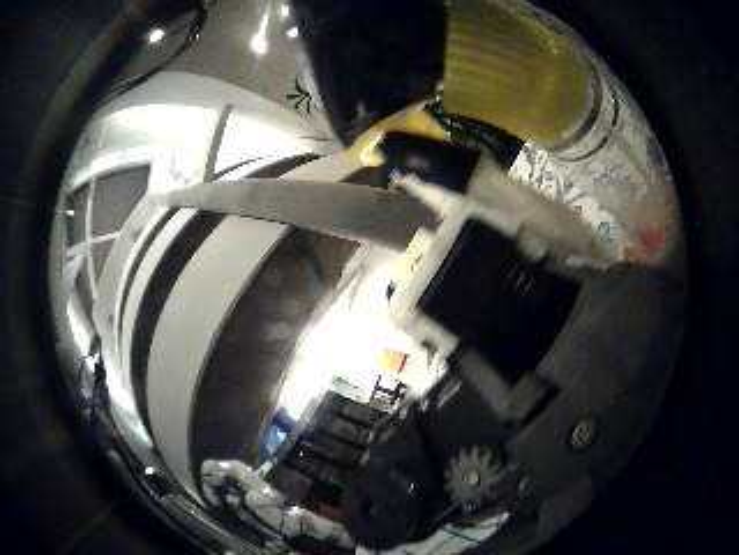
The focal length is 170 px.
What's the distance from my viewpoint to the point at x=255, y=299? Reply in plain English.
About 1.80 m from the camera.
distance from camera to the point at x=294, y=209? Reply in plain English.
Around 1.91 m.
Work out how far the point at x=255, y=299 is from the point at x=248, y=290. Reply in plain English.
Approximately 0.17 m.
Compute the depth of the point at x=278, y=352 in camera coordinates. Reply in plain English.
Somewhere near 2.51 m.
